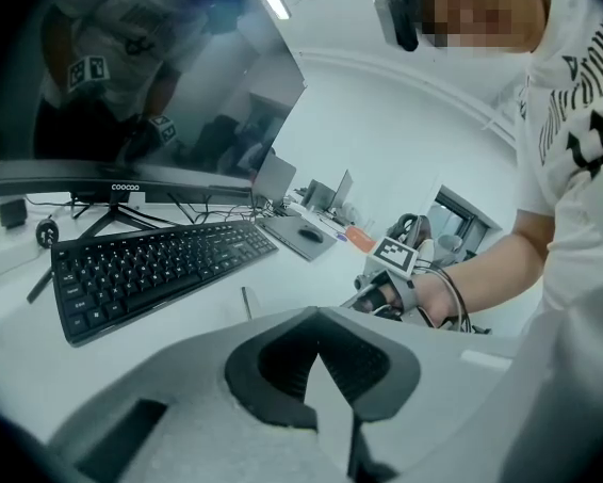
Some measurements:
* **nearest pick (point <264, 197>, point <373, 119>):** point <264, 197>
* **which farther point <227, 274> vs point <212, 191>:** point <212, 191>
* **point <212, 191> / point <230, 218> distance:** 159 millimeters
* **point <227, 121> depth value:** 264 millimeters
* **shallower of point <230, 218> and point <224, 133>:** point <224, 133>
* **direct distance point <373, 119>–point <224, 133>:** 2439 millimeters
